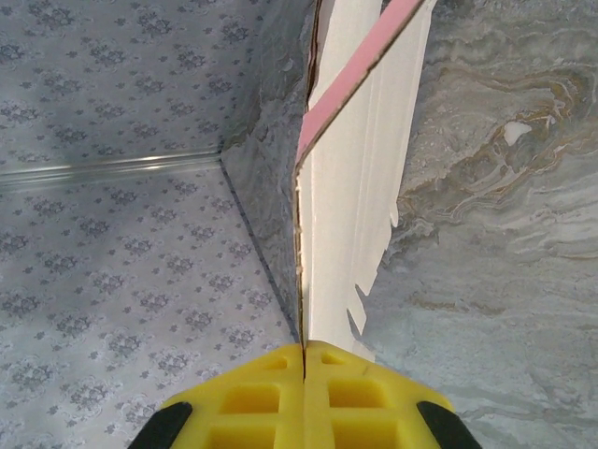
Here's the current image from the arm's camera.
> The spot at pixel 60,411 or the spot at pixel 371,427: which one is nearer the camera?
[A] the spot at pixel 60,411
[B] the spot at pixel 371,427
[B] the spot at pixel 371,427
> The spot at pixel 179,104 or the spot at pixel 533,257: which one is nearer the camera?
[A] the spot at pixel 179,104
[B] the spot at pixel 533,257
[B] the spot at pixel 533,257
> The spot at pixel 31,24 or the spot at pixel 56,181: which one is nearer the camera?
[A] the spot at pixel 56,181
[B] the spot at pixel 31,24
[B] the spot at pixel 31,24
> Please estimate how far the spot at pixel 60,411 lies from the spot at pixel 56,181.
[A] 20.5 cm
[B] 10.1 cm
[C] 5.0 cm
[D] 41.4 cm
[D] 41.4 cm
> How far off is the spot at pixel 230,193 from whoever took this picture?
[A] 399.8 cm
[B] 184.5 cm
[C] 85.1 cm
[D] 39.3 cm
[C] 85.1 cm
